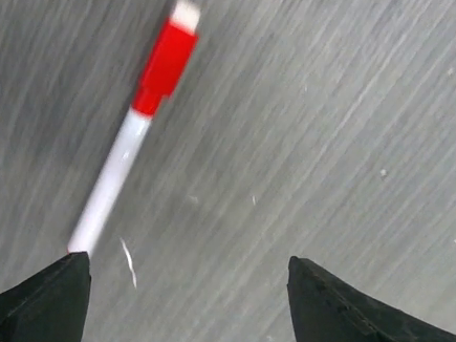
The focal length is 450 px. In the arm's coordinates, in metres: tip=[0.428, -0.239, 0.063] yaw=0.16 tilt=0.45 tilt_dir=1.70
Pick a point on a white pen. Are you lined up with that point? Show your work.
White pen: pixel (111, 178)
Spot straight below the gripper: (187, 207)
Gap right in the image: about -0.029 m
Gap up in the image: about 0.017 m
Image right, in the arm's axes = (cos(yaw), sin(yaw)) = (cos(0.16), sin(0.16)) = (0.987, 0.159)
Image up, in the arm's axes = (-sin(yaw), cos(yaw)) = (-0.159, 0.987)
Move = gap right * image right + gap up * image up = -0.029 * (0.987, 0.159) + 0.017 * (-0.159, 0.987) = (-0.031, 0.012) m
Target = tip + move = (0.428, -0.239) + (-0.031, 0.012) = (0.397, -0.227) m
Distance to move = sqrt((-0.031)^2 + 0.012^2) = 0.033 m
Lined up (within 0.02 m)? 0.033 >= 0.02, so no
